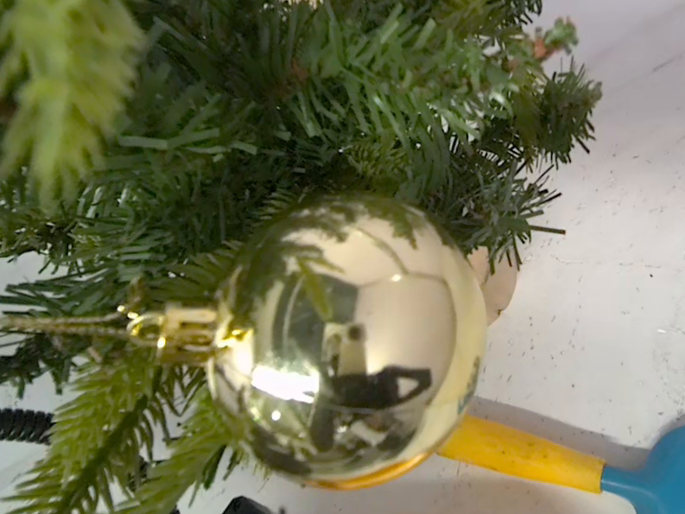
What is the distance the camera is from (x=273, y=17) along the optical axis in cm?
16.8

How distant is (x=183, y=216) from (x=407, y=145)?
0.207 ft

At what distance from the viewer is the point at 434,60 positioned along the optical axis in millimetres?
133

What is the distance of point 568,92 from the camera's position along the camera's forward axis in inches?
6.91

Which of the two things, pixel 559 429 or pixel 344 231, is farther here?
pixel 559 429

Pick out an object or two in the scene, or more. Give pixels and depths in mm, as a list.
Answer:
- shiny gold ornament [349,343]: 117 mm

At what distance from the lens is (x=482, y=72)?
12.3 cm

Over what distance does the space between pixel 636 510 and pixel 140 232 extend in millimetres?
279

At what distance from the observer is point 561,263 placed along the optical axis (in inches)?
13.96

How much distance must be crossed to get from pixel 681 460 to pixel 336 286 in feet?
0.82

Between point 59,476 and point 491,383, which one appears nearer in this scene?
point 59,476

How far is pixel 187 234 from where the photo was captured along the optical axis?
0.17 meters

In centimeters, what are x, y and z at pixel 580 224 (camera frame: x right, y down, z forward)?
(15.4, -1.9, 35.3)

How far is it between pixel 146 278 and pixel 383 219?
0.225 ft

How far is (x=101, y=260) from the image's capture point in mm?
177

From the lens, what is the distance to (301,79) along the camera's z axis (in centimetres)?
17.4

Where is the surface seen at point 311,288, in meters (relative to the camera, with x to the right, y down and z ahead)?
(-0.005, 0.005, 0.120)

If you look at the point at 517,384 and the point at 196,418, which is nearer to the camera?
the point at 196,418
